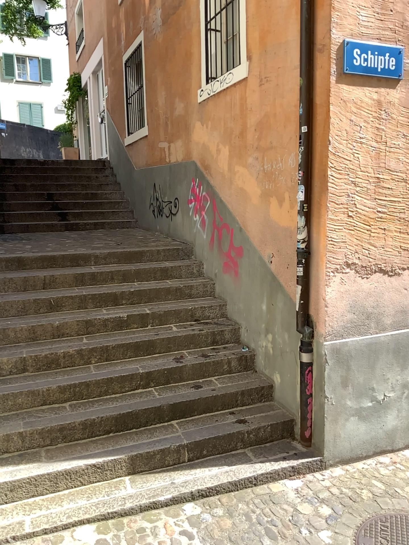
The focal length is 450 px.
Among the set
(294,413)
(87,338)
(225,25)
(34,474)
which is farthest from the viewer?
(225,25)

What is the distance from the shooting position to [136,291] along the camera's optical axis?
465 centimetres

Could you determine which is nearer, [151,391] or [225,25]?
[151,391]

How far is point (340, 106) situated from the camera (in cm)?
305

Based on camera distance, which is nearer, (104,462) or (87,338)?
(104,462)

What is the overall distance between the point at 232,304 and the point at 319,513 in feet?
6.81

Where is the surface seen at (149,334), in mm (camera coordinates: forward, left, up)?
(4117, 511, -576)

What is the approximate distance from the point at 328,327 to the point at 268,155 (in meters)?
1.47

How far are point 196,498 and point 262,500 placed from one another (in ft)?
1.41

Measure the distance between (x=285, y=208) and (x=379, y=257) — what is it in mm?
801

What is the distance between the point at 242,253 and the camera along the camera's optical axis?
167 inches

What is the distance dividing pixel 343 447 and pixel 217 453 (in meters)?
0.95

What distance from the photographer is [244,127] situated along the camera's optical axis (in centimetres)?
405

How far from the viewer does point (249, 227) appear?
161 inches

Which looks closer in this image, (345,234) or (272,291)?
(345,234)

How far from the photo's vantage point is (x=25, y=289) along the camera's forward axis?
175 inches

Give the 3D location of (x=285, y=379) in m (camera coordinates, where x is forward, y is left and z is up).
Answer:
(3.69, -0.65, -0.88)

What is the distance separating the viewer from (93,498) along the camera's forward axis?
2852 mm

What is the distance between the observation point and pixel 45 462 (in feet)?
9.86

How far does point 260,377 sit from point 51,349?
174cm

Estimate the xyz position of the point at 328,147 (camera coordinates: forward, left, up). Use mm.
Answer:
(3047, -825, 834)

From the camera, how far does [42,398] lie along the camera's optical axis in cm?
344

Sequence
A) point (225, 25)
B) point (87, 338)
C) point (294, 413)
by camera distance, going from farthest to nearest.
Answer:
point (225, 25) → point (87, 338) → point (294, 413)
